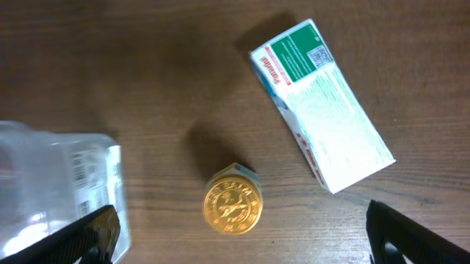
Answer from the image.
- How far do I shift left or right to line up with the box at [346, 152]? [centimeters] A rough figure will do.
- 8 centimeters to the right.
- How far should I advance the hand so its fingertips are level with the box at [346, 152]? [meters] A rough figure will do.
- 0.08 meters.
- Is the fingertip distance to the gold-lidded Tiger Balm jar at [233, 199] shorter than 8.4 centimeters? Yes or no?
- Yes.
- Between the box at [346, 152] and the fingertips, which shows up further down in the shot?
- The fingertips.
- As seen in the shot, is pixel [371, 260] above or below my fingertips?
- Below.
